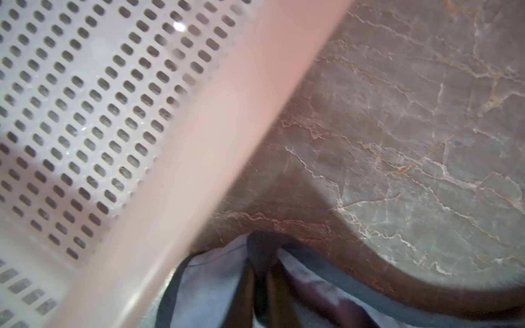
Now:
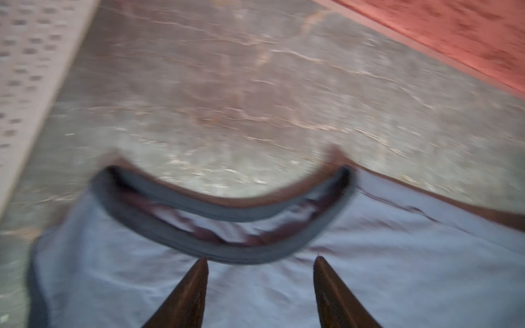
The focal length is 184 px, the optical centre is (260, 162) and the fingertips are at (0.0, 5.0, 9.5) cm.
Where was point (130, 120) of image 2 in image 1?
[302, 142]
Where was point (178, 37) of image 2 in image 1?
[388, 47]
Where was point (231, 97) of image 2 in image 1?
[435, 145]
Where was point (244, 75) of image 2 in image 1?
[460, 118]
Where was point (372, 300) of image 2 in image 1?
out of view
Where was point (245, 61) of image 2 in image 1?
[468, 99]
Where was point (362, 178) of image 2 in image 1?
out of view
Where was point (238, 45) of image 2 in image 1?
[464, 74]
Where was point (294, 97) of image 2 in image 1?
[523, 167]
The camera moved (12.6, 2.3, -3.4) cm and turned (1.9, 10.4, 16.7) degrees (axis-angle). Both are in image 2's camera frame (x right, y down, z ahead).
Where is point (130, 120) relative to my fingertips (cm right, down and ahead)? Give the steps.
In image 1: (302, 142)
Lens distortion: small
Corrected for the turn = (302, 142) rotated by (-1.9, -10.4, -16.7) degrees = (262, 142)
Disparity in x = 262 − 130 = 132 px
Pixels from centre = 262 − 260 = 2 px
Depth = (focal length × move right − pixels from centre × move ahead) ÷ disparity = (184 × 12.6 − 2 × (-3.4)) ÷ 132 = (2318.4 − (-6.8)) ÷ 132 = 2325.2 ÷ 132 = 17.6 cm
Right of the camera ≈ -12.5 cm
Down from the camera ≈ -3.8 cm
From the fingertips = (right, down, depth) − fingertips = (-12.5, -3.8, 17.6) − (0.0, 5.0, 9.5) = (-12.5, -8.8, 8.1) cm
Between the fingers? no
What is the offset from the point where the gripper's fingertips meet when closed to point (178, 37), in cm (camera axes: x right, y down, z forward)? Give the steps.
In image 1: (388, 47)
Lens distortion: small
Corrected for the turn = (388, 47) rotated by (-1.9, -10.4, -16.7) degrees = (310, 40)
Disparity in x = 310 − 178 = 132 px
Pixels from centre = 310 − 260 = 50 px
Depth = (focal length × move right − pixels from centre × move ahead) ÷ disparity = (184 × 12.6 − 50 × (-3.4)) ÷ 132 = (2318.4 − (-170)) ÷ 132 = 2488.4 ÷ 132 = 18.9 cm
Right of the camera ≈ -8.4 cm
Down from the camera ≈ -12.1 cm
From the fingertips = (right, down, depth) − fingertips = (-8.4, -12.1, 18.9) − (0.0, 5.0, 9.5) = (-8.4, -17.1, 9.4) cm
Between the fingers? no
